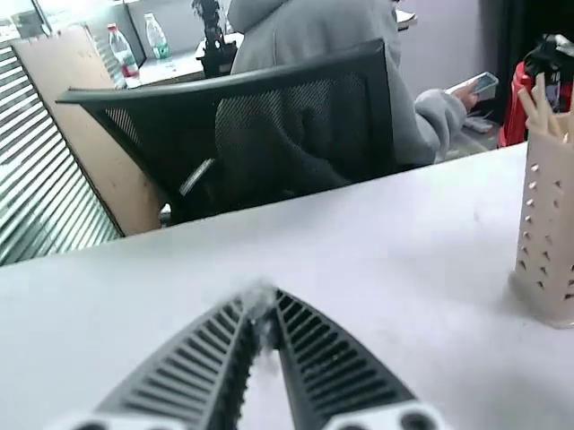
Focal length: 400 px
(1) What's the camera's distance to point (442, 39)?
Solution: about 216.9 cm
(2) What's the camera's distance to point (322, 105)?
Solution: about 56.8 cm
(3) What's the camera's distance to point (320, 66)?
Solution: about 47.6 cm
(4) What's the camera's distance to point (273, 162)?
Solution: about 67.7 cm
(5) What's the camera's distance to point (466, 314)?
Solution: about 36.5 cm
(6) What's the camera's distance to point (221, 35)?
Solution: about 115.5 cm
